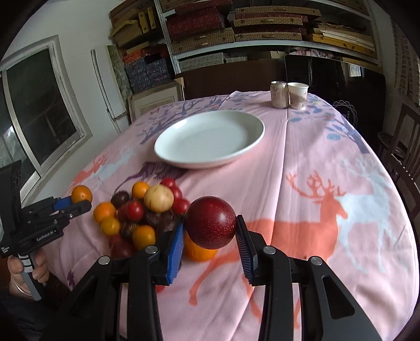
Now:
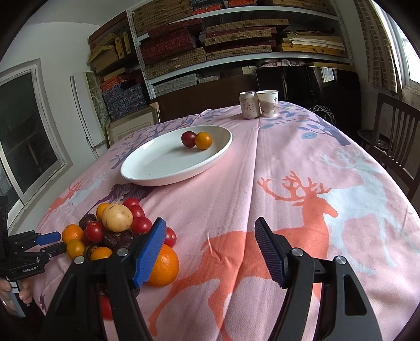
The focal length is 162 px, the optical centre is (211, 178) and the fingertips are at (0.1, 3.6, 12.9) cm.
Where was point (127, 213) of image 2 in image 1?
[170, 195]
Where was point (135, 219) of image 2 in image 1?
[176, 200]
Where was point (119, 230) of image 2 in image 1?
[161, 210]
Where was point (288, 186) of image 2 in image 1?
[310, 185]
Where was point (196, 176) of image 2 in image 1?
[230, 162]
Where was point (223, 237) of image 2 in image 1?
[256, 222]
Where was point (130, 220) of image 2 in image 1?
[172, 202]
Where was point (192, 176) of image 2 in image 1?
[226, 162]
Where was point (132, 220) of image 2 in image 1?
[173, 201]
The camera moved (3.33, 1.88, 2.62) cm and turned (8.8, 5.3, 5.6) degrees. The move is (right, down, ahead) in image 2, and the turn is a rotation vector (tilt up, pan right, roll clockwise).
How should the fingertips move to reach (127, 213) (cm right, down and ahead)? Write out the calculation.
Same point in image 1: (170, 195)
Lens distortion: too large to triangulate
Depth ~ 18.3 cm
Right of the camera ~ -10.6 cm
Down from the camera ~ 4.5 cm
Offset = (right, down, depth) - fingertips = (-10.6, 4.5, 18.3) - (0.1, 3.6, 12.9) = (-10.7, 0.9, 5.4) cm
Would the fingertips close on that exact spot? no
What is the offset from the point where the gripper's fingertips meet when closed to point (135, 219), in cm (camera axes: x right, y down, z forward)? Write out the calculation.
Same point in image 1: (176, 200)
Lens distortion: too large to triangulate
Depth ~ 19.0 cm
Right of the camera ~ -9.8 cm
Down from the camera ~ 5.3 cm
Offset = (right, down, depth) - fingertips = (-9.8, 5.3, 19.0) - (0.1, 3.6, 12.9) = (-9.9, 1.7, 6.1) cm
Would the fingertips close on that exact spot? no
